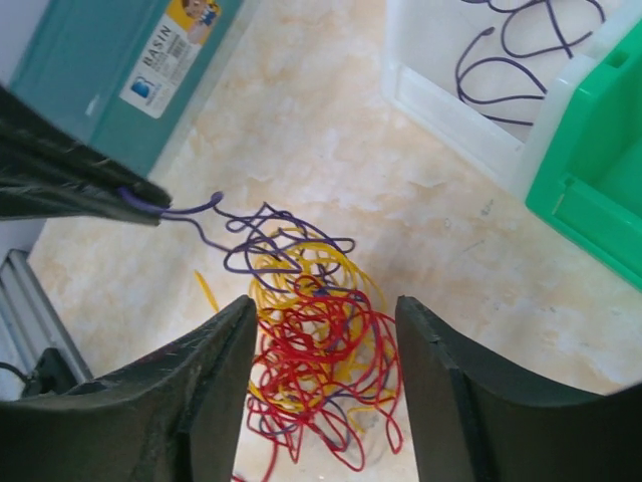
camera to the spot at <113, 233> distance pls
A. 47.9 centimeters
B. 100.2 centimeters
A
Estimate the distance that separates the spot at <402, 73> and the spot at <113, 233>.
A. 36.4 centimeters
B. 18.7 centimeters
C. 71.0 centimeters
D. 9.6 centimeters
A
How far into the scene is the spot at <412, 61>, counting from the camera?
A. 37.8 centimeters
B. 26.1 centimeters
B
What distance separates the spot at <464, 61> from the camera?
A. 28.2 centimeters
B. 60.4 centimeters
A
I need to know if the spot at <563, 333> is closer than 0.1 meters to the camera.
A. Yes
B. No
B
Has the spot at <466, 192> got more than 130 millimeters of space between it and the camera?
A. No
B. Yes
B
